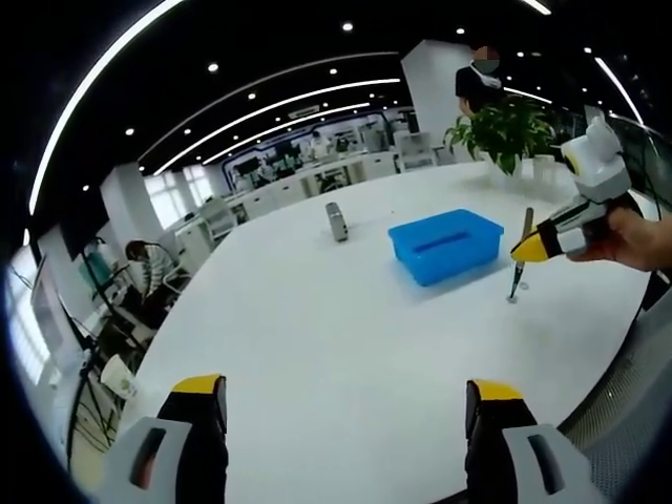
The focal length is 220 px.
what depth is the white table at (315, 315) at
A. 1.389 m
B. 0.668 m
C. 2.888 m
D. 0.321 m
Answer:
D. 0.321 m
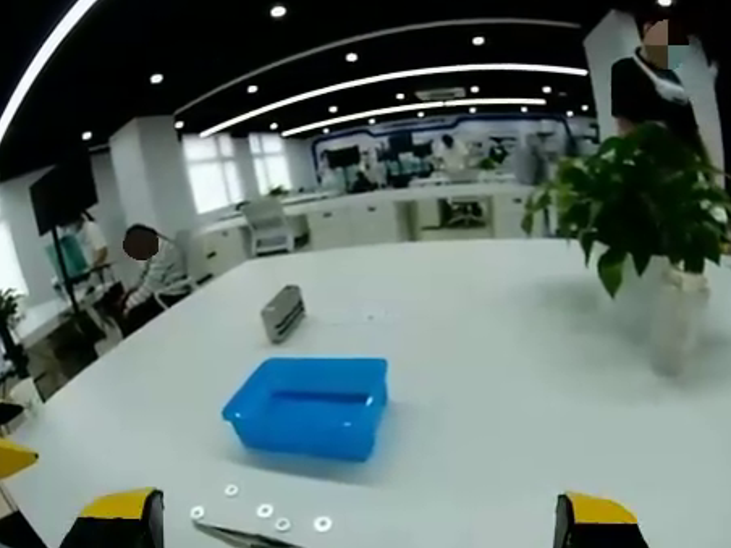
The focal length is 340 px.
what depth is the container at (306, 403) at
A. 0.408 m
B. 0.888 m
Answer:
A. 0.408 m
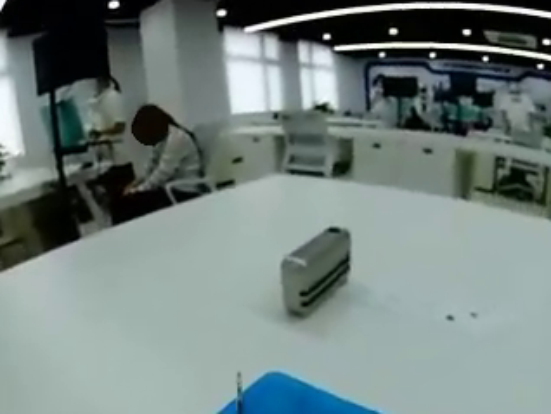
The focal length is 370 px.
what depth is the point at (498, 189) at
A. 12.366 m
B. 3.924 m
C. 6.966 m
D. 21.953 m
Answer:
B. 3.924 m
